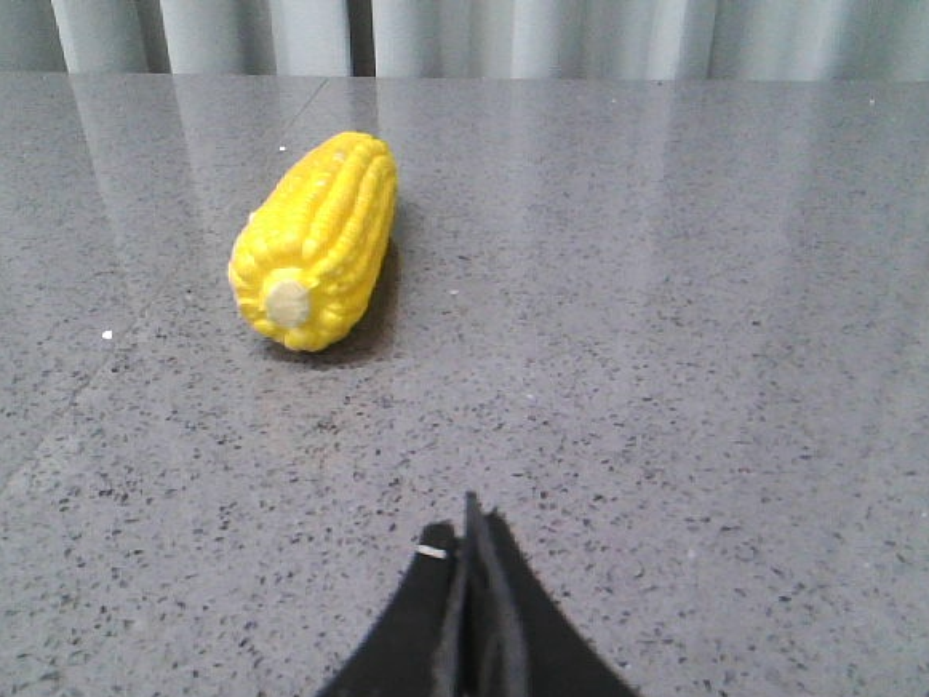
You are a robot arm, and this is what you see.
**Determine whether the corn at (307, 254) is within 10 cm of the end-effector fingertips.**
Nope

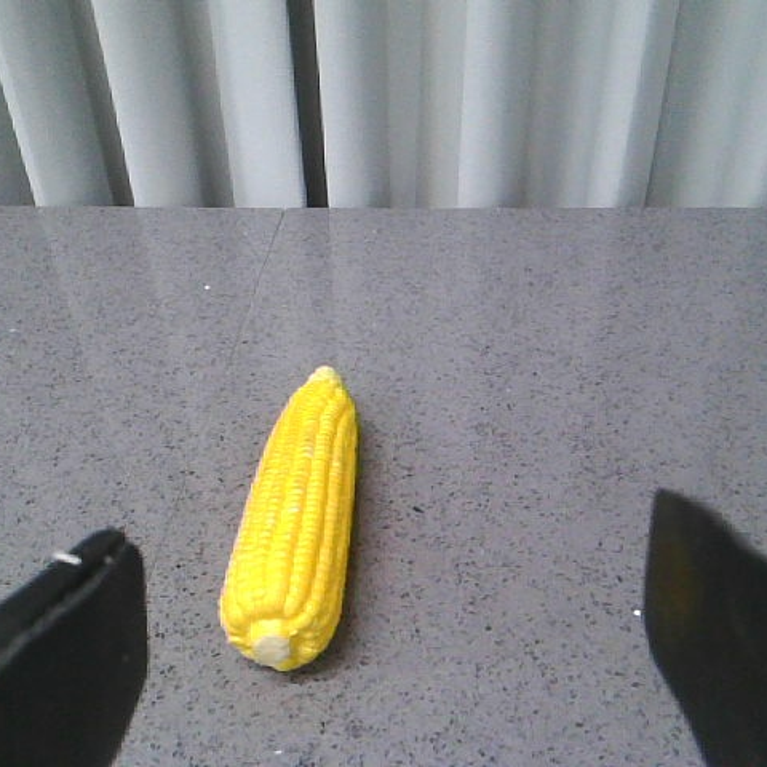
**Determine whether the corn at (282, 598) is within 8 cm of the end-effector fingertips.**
Nope

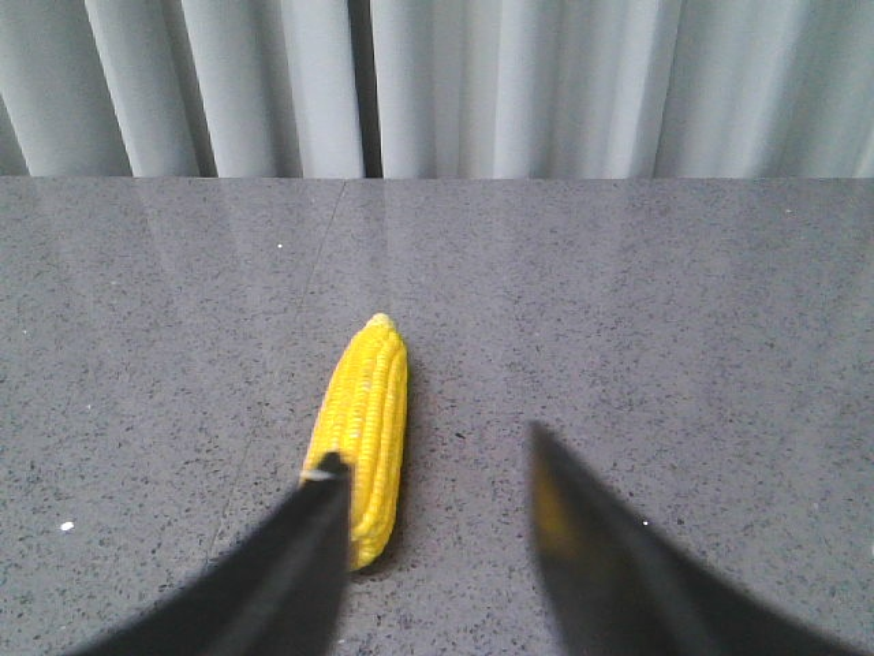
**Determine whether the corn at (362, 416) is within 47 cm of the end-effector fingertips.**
Yep

